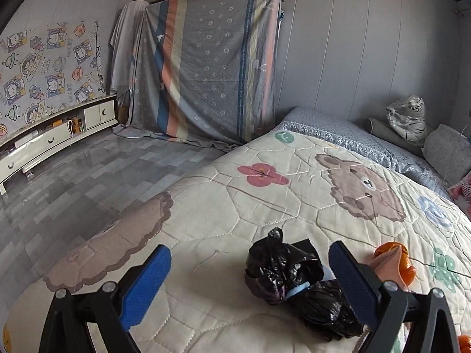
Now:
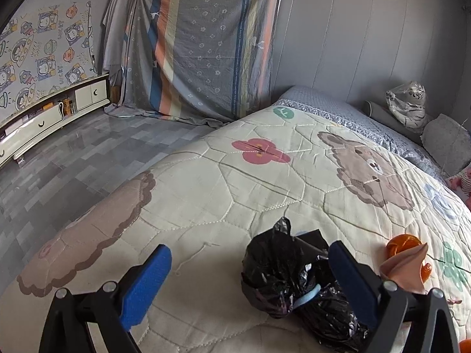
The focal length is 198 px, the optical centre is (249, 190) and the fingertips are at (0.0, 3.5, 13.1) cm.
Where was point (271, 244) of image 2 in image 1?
[267, 246]
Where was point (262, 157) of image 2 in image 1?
[263, 180]
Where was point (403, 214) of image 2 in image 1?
[392, 225]
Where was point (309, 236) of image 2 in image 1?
[300, 243]
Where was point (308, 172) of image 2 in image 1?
[304, 192]
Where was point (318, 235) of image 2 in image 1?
[307, 243]
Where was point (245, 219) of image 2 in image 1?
[249, 232]
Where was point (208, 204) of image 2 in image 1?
[218, 220]
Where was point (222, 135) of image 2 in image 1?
[229, 161]
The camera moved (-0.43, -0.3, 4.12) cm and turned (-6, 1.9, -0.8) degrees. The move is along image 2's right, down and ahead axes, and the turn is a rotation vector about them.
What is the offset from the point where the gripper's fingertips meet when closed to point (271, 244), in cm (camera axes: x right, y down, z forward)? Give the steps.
In image 1: (267, 246)
Lens distortion: too large to triangulate
Estimated depth ≈ 11.1 cm
Right of the camera = (x − centre x) × depth ÷ focal length = (271 − 249) × 11.1 ÷ 198 = 1.2 cm
Down from the camera = (y − centre y) × depth ÷ focal length = (244 − 190) × 11.1 ÷ 198 = 3.0 cm
Offset = (right, down, depth) − fingertips = (1.2, 3.0, 11.1) − (0.0, 3.5, 13.1) = (1.2, -0.5, -2.0) cm
Is that point where the fingertips would close? yes
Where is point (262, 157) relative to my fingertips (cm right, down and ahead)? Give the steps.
In image 1: (263, 180)
Lens distortion: small
Corrected for the turn = (263, 180) rotated by (6, -1.9, 0.8) degrees = (257, 159)
Parallax in x = 257 − 262 = -5 px, too small to triangulate
Estimated depth ≈ 26.7 cm
Right of the camera = (x − centre x) × depth ÷ focal length = (262 − 249) × 26.7 ÷ 198 = 1.8 cm
Down from the camera = (y − centre y) × depth ÷ focal length = (157 − 190) × 26.7 ÷ 198 = -4.5 cm
Offset = (right, down, depth) − fingertips = (1.8, -4.5, 26.7) − (0.0, 3.5, 13.1) = (1.8, -8.0, 13.6) cm
Is that point where the fingertips would close? no
